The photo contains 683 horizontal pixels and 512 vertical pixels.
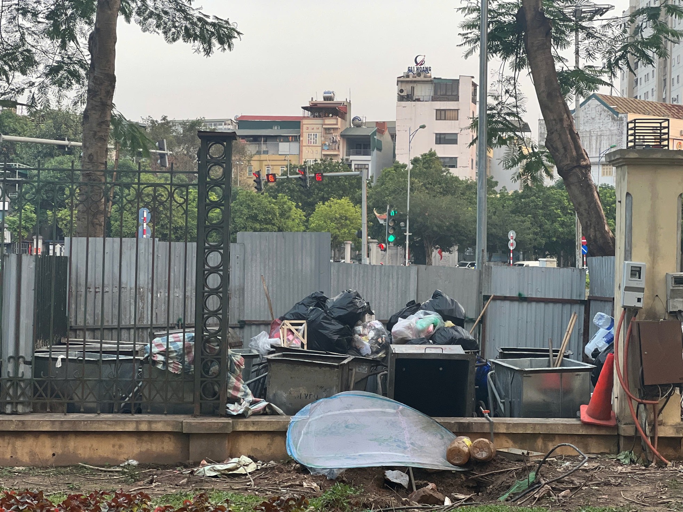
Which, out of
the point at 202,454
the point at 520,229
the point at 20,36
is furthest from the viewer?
the point at 520,229

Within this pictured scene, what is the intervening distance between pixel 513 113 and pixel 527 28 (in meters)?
2.35

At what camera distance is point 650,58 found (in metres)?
12.4

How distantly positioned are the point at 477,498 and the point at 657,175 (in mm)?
3595

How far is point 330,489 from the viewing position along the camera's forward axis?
5762 millimetres

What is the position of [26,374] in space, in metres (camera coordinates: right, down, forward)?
(-3.09, 1.17, 6.94)

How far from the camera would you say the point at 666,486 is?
599 centimetres

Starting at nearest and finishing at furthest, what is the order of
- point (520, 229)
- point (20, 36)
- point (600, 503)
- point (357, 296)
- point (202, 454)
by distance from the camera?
point (600, 503) → point (202, 454) → point (357, 296) → point (20, 36) → point (520, 229)

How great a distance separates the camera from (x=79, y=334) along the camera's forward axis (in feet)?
34.6

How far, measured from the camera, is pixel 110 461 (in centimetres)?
675

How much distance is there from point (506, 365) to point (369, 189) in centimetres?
5648

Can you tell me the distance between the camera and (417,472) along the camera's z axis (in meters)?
6.21

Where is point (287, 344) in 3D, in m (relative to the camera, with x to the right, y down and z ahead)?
(-0.77, 1.24, 10.00)

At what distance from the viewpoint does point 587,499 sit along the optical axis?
223 inches

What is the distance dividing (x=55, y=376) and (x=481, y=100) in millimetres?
8934

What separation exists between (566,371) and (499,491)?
1.93 m

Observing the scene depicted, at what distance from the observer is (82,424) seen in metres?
6.70

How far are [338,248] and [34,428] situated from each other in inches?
2401

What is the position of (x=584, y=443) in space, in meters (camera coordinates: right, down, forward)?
(2.43, 1.87, 7.07)

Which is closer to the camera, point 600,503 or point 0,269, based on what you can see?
point 600,503

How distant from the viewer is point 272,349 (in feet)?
27.9

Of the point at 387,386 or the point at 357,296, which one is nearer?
the point at 387,386

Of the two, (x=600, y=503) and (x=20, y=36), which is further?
(x=20, y=36)
